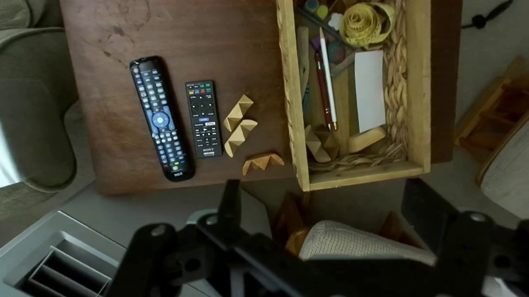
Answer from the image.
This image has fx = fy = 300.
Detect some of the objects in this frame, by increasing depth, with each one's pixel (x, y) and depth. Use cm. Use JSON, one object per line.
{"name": "wooden tray", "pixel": [418, 15], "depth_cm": 41.8}
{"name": "yellow measuring tape", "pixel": [363, 24], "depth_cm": 46.3}
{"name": "black remote control", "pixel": [151, 81], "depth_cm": 48.5}
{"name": "white paper", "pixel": [368, 65], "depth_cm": 48.8}
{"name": "black remote control", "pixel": [201, 95], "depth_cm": 50.1}
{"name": "red pen", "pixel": [322, 84], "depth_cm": 50.4}
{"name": "wooden puzzle piece", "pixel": [237, 114], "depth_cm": 51.0}
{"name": "wooden puzzle piece", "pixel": [240, 134], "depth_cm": 51.5}
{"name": "wooden puzzle piece", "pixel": [314, 144], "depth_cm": 51.5}
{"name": "wooden puzzle piece", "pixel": [329, 143], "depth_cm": 52.3}
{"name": "wooden puzzle piece", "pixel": [261, 161], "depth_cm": 52.9}
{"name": "wooden chair", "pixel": [289, 229], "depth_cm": 87.9}
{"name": "wooden chair", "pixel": [493, 131], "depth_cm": 102.0}
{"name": "wooden chair", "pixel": [392, 228], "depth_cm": 113.8}

